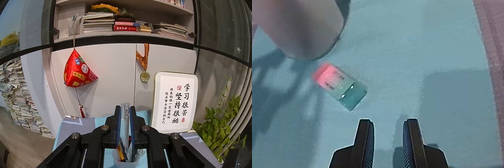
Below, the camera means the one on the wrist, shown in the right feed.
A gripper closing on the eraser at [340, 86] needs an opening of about 0.021 m.
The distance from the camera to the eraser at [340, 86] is 0.201 m.
